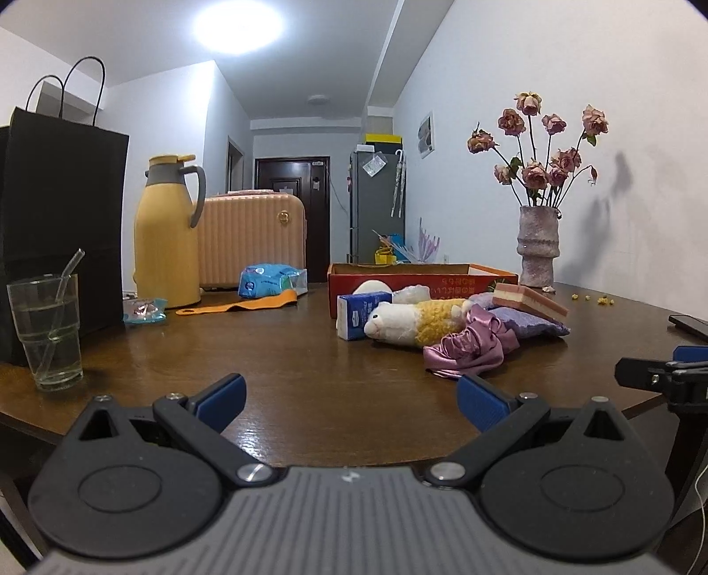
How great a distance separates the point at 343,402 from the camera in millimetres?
253

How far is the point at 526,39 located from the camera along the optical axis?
94.1cm

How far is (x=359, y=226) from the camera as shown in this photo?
3.348 metres

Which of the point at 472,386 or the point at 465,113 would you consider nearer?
the point at 472,386

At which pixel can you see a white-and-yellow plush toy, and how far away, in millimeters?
(411, 320), 360 millimeters

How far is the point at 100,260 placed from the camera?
0.402 m

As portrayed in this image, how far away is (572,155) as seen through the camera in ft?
2.339

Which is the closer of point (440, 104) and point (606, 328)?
point (606, 328)

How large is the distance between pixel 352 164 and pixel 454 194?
154.9 centimetres

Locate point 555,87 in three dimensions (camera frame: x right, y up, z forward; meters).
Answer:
(0.752, 0.771, 0.876)

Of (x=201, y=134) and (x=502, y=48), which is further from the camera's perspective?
(x=201, y=134)

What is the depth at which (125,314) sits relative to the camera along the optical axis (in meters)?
0.442

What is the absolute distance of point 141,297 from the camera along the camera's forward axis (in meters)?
0.558

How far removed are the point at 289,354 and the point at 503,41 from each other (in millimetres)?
1701

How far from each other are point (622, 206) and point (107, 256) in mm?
1213

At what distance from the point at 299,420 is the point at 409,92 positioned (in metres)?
3.466

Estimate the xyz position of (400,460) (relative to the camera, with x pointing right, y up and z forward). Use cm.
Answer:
(2.8, -9.9, 17.8)

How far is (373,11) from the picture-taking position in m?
1.924
